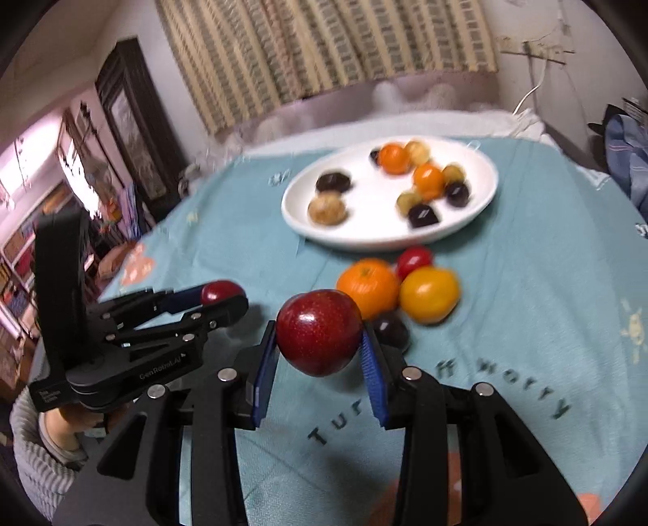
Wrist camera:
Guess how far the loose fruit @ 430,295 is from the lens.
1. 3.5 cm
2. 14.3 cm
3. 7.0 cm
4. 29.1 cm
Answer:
2
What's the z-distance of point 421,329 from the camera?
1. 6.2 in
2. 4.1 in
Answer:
1
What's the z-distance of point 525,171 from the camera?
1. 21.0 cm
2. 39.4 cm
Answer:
1
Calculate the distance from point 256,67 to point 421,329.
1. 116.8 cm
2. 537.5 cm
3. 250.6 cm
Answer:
1
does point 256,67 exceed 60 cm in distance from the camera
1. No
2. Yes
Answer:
2
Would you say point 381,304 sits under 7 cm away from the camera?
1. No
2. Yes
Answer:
1
